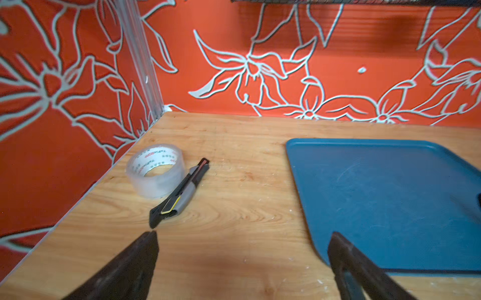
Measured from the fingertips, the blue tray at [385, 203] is 0.308 m away.
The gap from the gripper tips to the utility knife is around 0.214 m.
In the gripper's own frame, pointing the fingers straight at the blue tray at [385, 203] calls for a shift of 0.239 m to the right and 0.123 m down.
